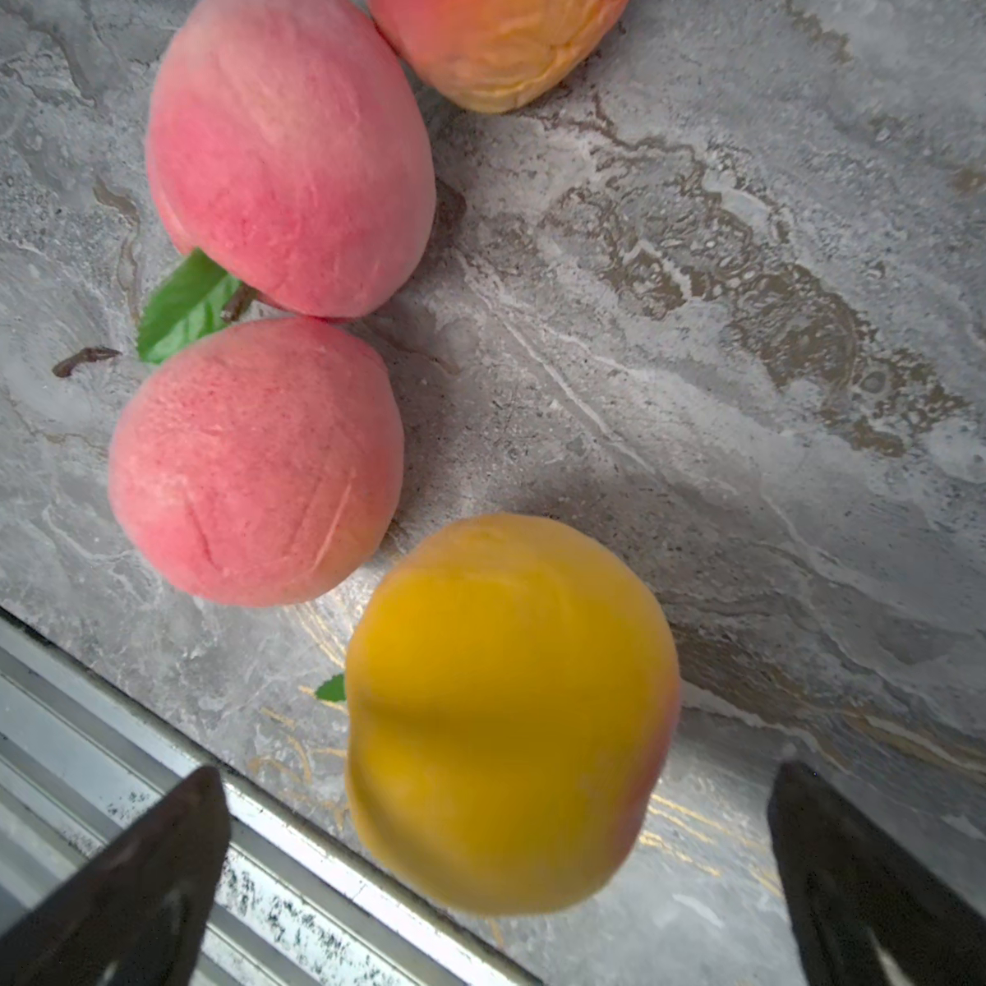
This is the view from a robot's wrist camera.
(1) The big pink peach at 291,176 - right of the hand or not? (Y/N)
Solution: N.
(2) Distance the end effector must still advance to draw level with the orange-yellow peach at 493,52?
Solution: Around 4.0in.
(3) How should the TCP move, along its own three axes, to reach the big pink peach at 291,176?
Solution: 1.9in to the left, then 3.5in up, then 2.9in forward.
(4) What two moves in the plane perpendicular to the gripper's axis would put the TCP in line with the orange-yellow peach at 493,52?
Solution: 0.2in to the left, then 4.5in up.
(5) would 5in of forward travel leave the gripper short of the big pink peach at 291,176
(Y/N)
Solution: N.
